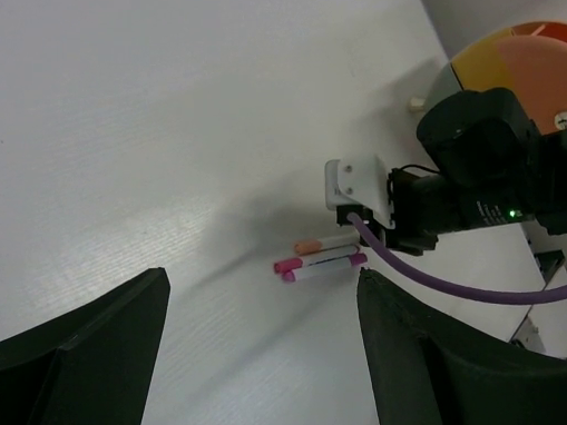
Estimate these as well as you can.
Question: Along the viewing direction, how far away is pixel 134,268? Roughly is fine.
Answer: 37 cm

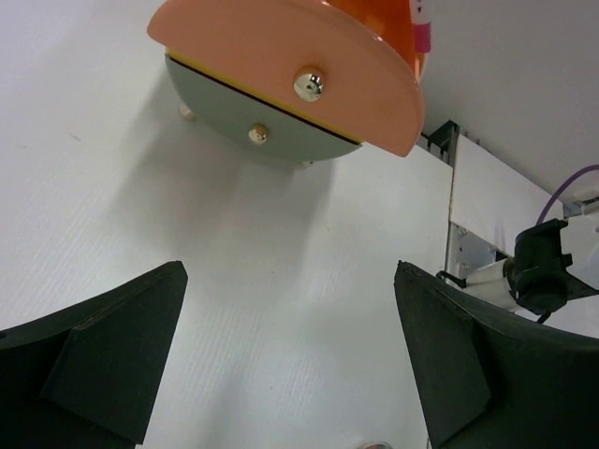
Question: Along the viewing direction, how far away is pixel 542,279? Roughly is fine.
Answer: 39 cm

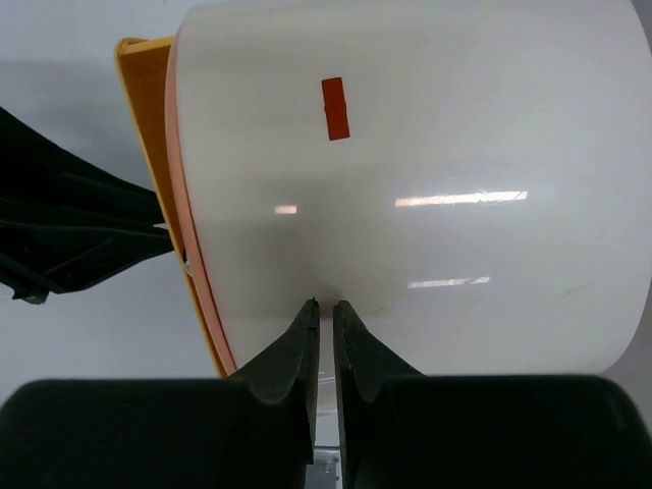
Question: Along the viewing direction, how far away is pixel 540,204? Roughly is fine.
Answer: 14 cm

